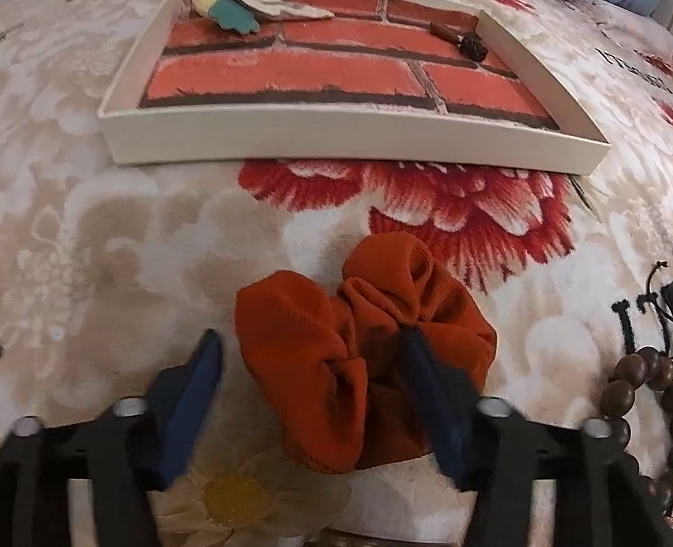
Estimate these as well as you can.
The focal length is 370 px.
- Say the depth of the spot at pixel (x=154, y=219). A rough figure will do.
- 6 in
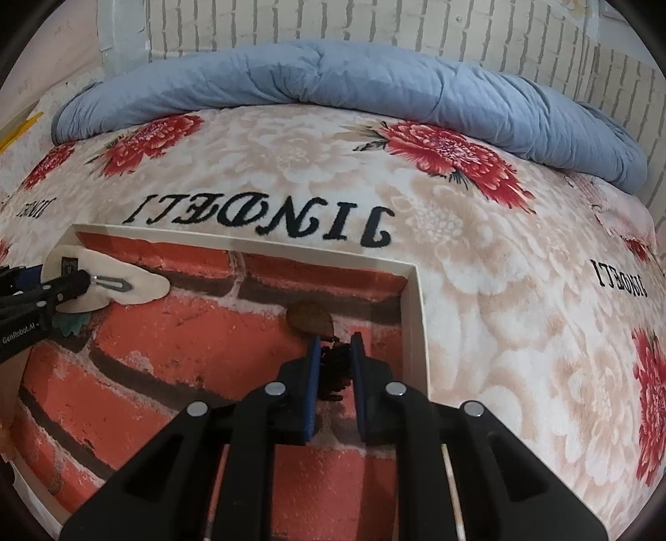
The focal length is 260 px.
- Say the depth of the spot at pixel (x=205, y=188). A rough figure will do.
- 10 in
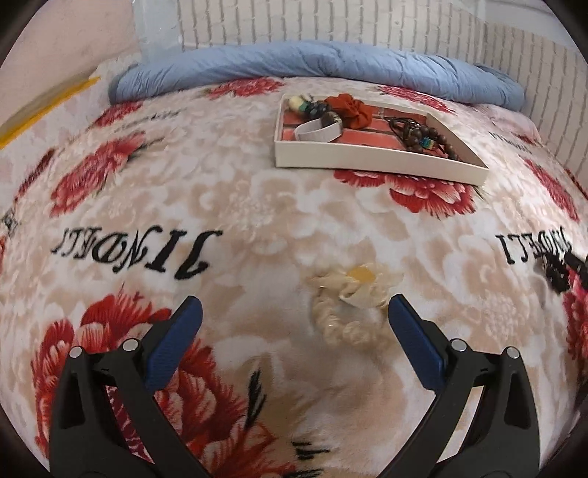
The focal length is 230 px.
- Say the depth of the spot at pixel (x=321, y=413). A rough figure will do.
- 4 in
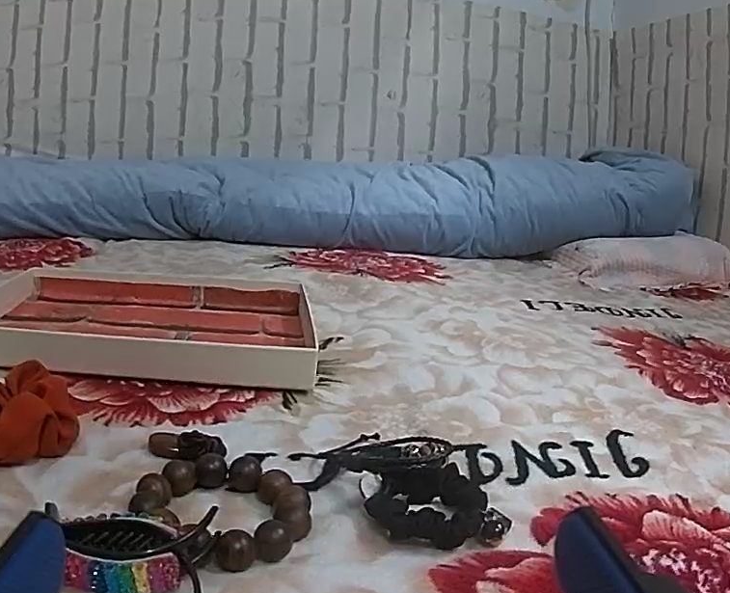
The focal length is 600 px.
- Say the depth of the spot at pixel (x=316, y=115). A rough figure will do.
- 58 in
